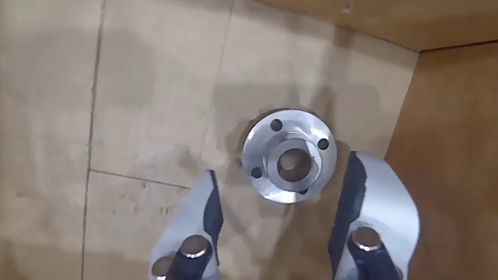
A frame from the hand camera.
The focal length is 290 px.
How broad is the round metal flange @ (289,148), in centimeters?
around 5.3 cm

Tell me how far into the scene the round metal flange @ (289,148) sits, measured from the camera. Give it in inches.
around 6.0 in

